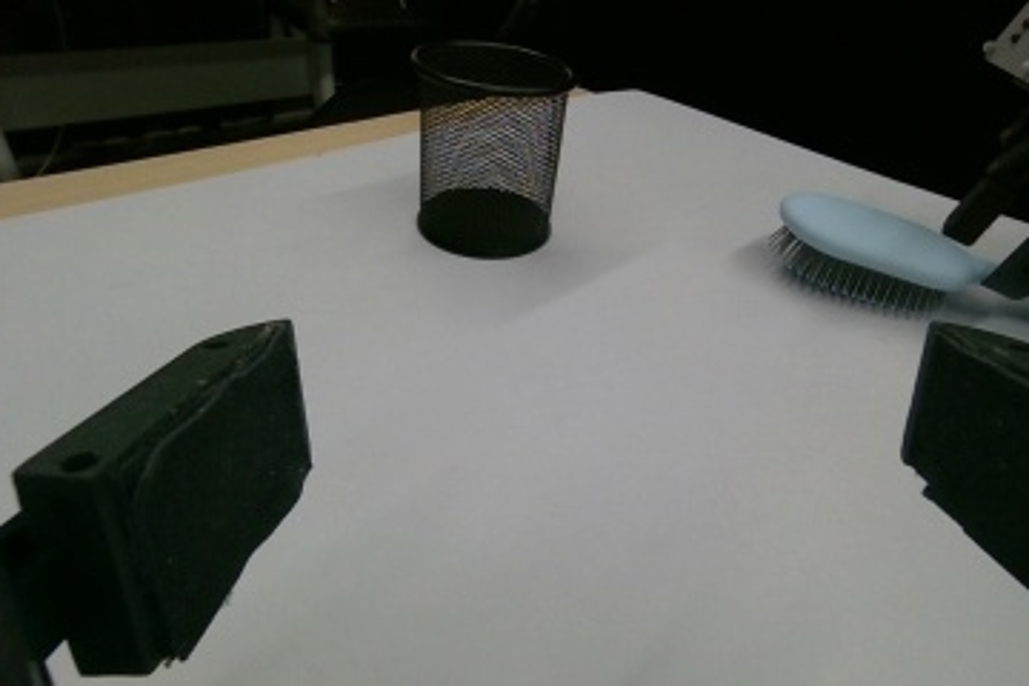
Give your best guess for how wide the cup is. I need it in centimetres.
7.5
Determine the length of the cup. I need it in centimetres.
12.8
